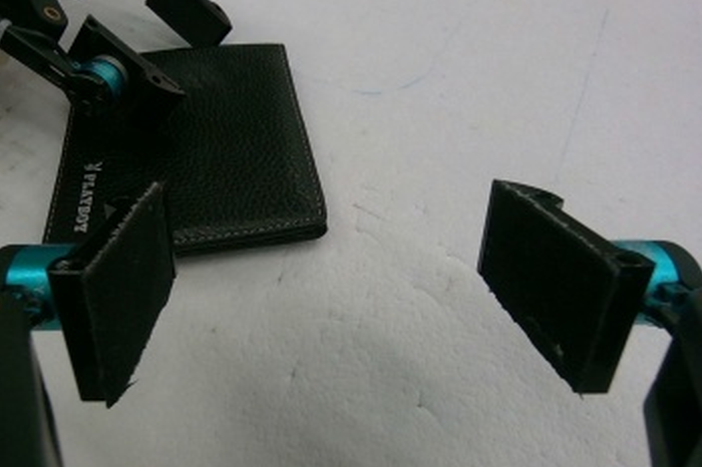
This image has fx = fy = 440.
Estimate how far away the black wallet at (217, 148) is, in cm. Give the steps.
True span ≈ 9.3 cm
Endpoints: (63, 159), (308, 143)
Span in pixels = √((308 - 63)² + (159 - 143)²) = 246 px
Depth = focal length × true span / span in pixels = 440 × 9.3 / 246 = 16.6 cm
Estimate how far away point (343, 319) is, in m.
0.141
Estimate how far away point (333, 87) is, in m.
0.209
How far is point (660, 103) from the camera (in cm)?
19.5
